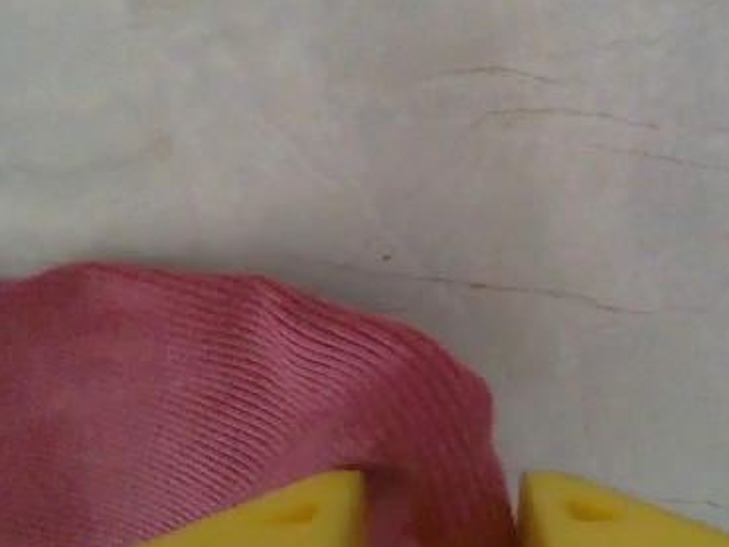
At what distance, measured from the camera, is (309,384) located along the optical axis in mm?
116

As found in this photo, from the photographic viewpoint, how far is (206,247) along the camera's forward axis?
134mm

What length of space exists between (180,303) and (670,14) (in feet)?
0.299

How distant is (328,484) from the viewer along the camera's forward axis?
8.7cm

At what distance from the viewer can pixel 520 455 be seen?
14.1cm

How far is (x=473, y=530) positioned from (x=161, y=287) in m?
0.065

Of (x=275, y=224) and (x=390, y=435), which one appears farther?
(x=275, y=224)

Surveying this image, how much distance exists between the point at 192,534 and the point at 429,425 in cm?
3.0

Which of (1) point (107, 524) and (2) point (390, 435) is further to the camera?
(1) point (107, 524)

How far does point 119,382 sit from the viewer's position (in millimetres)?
132

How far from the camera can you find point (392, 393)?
0.326ft

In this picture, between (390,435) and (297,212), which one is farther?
(297,212)

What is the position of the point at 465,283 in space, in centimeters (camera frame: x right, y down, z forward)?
(1.7, 0.2, 13.3)

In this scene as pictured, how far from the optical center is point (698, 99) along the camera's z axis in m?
0.122

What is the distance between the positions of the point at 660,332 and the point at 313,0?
3.21 inches

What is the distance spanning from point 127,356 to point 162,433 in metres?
0.014

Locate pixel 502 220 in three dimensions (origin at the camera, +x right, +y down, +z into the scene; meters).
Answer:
(0.023, -0.009, 0.130)

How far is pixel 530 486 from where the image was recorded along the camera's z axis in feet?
0.283

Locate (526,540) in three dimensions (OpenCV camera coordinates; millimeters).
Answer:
(18, 30, 88)

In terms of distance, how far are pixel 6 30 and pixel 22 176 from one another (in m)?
0.024

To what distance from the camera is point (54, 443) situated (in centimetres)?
13.7
